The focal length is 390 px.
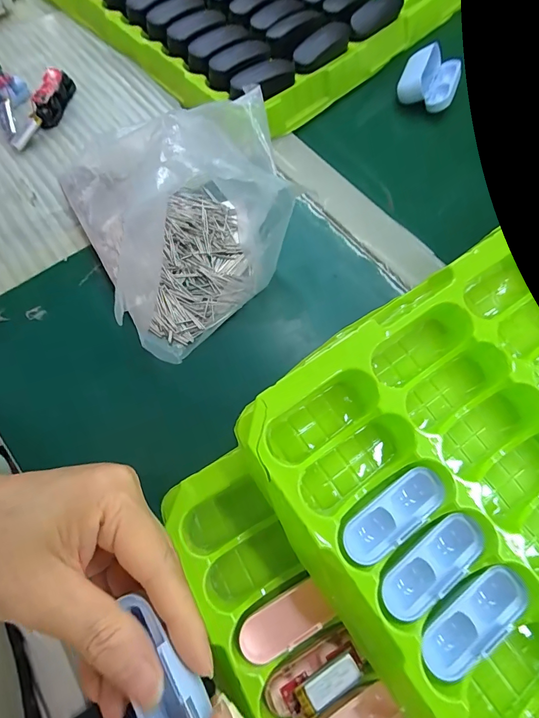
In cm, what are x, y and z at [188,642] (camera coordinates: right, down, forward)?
(-3.2, 11.1, 15.4)

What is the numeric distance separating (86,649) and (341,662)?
5.10 inches

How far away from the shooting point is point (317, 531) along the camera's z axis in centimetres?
19.6

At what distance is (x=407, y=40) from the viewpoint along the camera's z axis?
409 millimetres

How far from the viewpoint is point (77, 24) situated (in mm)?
408

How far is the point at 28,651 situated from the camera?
24.3 cm

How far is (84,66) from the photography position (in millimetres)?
396

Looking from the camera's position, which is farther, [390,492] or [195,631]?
[390,492]

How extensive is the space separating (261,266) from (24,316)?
18.4 centimetres

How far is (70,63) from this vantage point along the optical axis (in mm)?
398

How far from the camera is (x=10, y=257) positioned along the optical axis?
31.5cm

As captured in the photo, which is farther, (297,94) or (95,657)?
(297,94)

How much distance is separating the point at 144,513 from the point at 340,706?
6.04 inches

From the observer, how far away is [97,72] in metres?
0.395

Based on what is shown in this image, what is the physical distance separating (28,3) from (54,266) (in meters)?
0.351

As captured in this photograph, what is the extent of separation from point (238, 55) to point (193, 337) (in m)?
0.259

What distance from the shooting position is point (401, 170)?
14.71 inches

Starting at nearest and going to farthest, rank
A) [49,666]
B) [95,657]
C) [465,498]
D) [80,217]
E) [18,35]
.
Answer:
[95,657], [465,498], [49,666], [80,217], [18,35]

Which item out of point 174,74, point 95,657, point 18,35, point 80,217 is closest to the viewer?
point 95,657

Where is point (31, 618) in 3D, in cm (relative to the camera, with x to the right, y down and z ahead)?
(-8.7, 9.5, 14.5)

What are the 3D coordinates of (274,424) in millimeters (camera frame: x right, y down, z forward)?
(3, 39, 236)

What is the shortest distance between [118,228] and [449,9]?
43.5 centimetres

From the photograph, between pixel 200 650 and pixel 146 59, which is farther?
pixel 146 59
